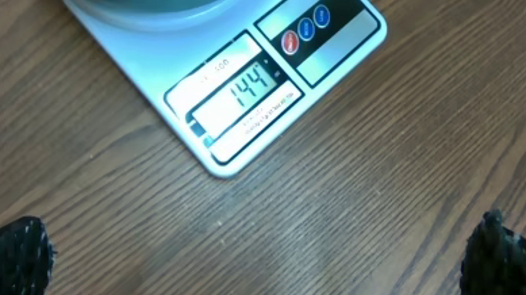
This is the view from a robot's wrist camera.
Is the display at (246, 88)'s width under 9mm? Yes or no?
No

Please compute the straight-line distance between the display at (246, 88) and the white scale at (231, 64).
Best guess: 18mm.

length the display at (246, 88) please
Around 51mm, longest side.

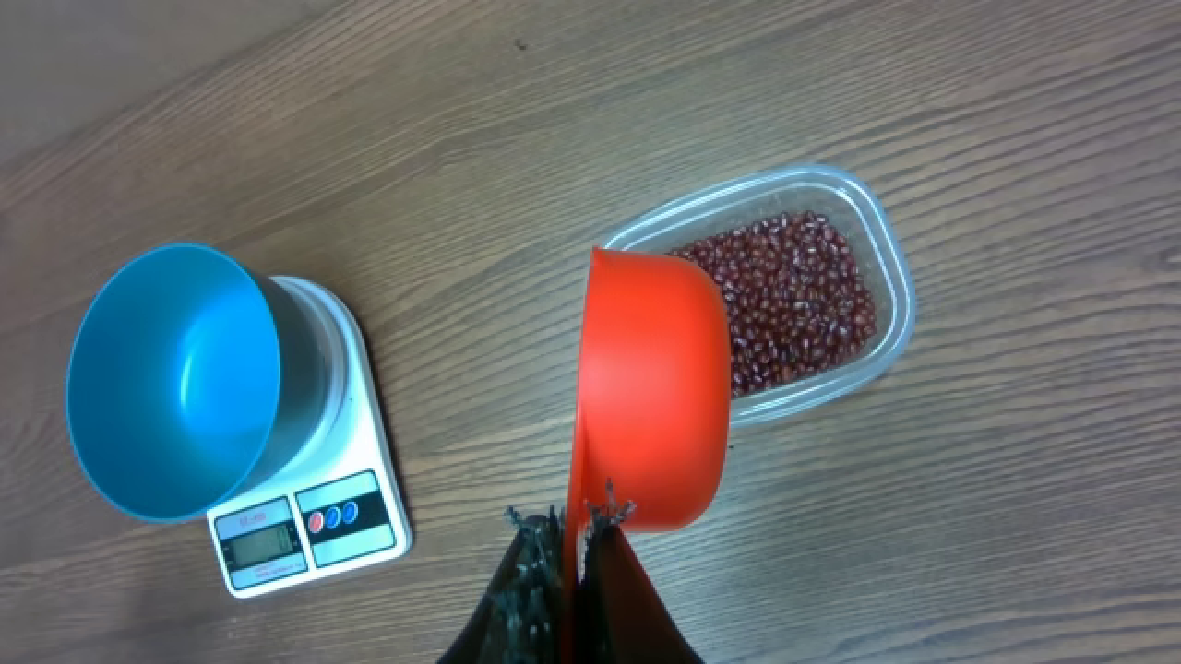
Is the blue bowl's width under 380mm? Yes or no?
Yes

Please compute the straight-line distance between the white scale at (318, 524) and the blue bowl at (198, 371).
Best guess: 140mm.

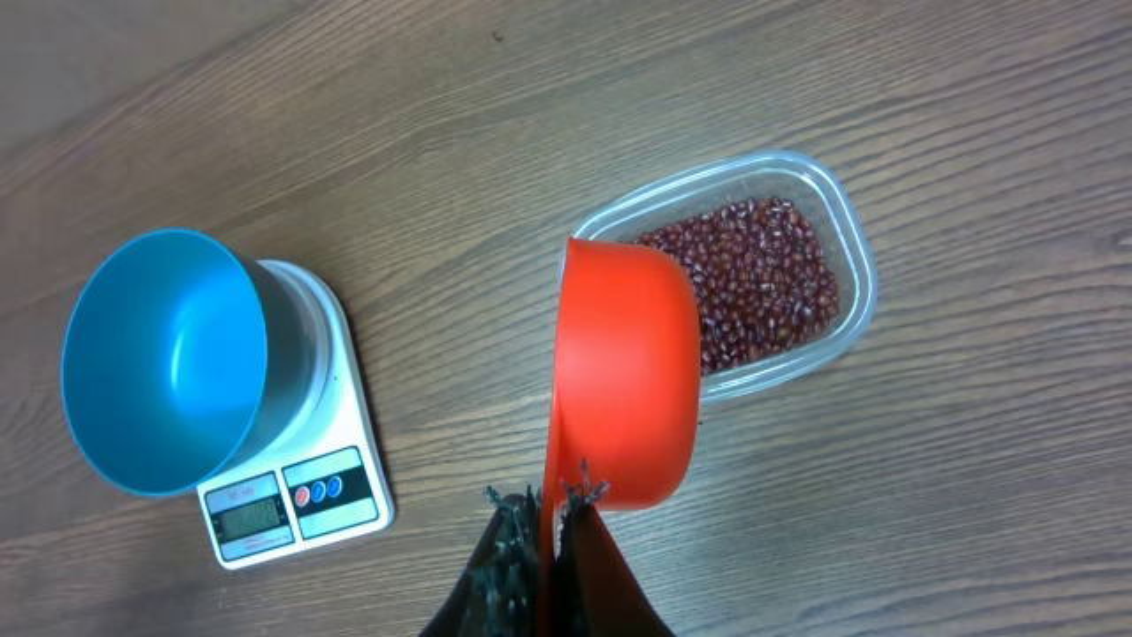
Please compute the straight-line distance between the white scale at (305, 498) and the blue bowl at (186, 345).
Best guess: 145mm.

